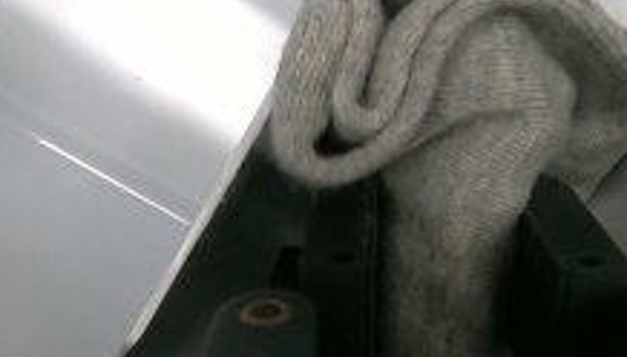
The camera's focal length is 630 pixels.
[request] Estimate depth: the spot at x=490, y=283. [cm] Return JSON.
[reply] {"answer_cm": 8.6}
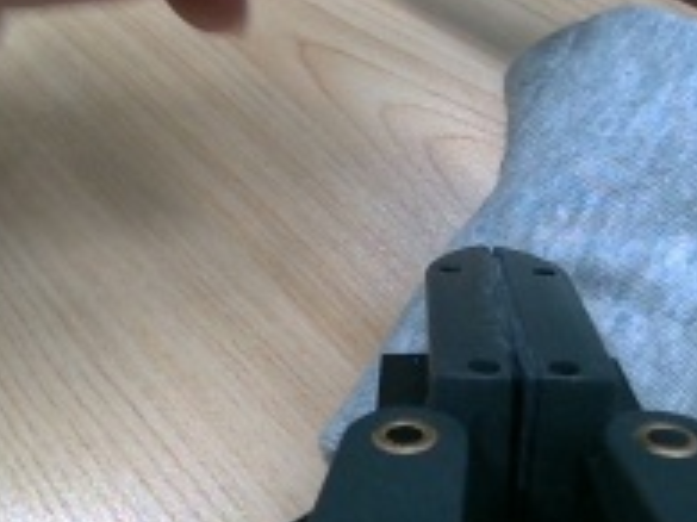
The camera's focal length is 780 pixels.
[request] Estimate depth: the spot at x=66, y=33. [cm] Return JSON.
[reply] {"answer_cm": 20.3}
